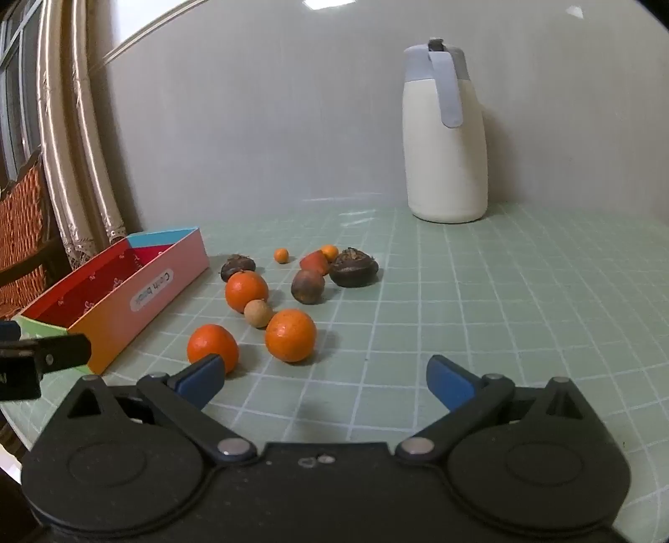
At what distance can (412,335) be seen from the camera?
229 millimetres

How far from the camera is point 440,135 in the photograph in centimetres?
35.6

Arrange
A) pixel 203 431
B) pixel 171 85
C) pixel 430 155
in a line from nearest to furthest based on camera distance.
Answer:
pixel 203 431
pixel 430 155
pixel 171 85

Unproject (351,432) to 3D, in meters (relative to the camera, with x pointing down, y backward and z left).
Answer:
(0.084, -0.163, -0.013)

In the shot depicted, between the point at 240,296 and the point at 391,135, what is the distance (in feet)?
1.317

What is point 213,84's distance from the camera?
0.523m

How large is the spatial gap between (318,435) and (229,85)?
639mm

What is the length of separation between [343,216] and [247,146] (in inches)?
10.34

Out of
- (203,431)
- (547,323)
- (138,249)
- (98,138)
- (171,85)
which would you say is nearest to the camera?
(203,431)

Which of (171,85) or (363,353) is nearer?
(363,353)

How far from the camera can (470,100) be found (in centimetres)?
33.4

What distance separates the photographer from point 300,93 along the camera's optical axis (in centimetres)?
49.9

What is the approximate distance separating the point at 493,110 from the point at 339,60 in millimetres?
282

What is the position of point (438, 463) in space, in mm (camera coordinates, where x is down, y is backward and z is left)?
(36, -52, -22)

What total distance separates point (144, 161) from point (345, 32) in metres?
0.576

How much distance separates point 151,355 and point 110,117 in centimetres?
77.7

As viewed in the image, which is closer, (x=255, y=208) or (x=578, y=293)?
(x=578, y=293)

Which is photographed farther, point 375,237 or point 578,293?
point 375,237

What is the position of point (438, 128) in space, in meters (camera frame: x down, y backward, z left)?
(-0.204, -0.351, -0.144)

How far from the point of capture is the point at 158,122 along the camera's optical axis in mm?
595

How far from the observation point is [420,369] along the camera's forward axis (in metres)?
0.198

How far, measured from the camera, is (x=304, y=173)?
57.6cm

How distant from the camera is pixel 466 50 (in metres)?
0.375
